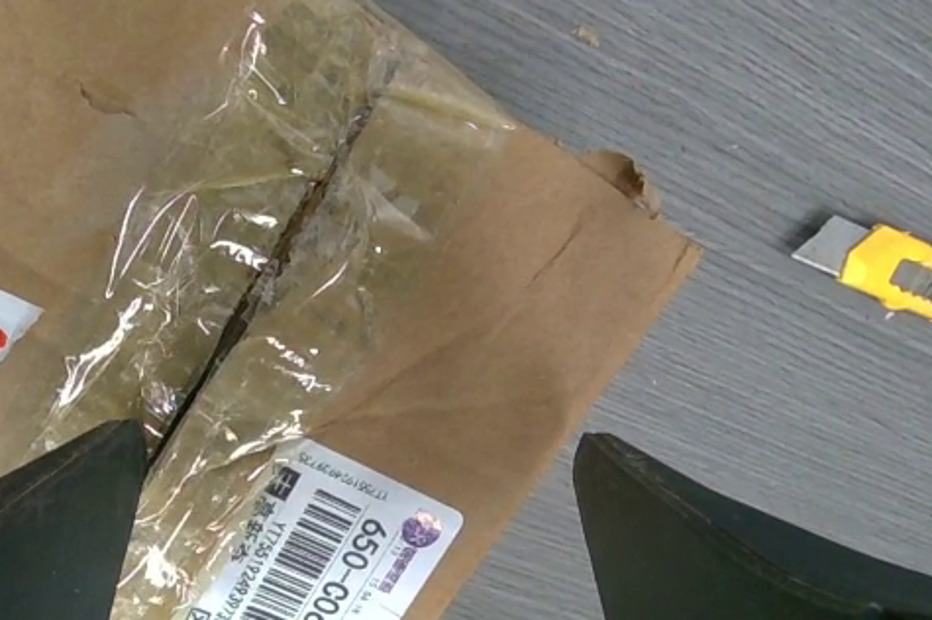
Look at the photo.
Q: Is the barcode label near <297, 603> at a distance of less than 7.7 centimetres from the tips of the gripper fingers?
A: Yes.
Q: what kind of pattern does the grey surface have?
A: streaky wood grain
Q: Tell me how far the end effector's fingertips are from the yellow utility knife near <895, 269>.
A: ~21.8 centimetres.
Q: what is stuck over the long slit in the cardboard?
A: clear, shiny packing tape
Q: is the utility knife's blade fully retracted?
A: no, it's sticking out
